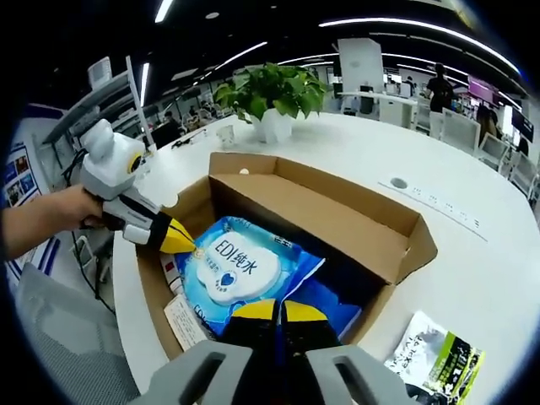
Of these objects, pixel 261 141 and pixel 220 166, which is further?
pixel 261 141

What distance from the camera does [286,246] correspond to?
0.542 ft

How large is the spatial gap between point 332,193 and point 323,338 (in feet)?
0.832

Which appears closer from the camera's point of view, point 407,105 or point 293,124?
point 293,124

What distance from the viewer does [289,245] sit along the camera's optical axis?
0.164m

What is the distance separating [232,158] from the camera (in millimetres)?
309

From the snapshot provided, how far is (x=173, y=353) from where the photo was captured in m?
0.088

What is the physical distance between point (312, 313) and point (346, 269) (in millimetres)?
59

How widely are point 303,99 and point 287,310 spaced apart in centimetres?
56.9

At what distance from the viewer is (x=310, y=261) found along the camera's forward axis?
0.144 metres

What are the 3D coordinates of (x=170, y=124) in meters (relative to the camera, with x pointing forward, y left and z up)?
(2.120, 1.649, 1.425)

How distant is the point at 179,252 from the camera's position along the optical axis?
0.694 feet

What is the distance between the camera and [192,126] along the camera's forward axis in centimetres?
463.1

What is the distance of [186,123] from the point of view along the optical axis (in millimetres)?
4601

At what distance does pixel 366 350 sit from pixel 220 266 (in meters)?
0.181

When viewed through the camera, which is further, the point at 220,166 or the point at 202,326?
the point at 220,166

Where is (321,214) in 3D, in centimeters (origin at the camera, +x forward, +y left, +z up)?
(20.3, -5.1, 0.2)
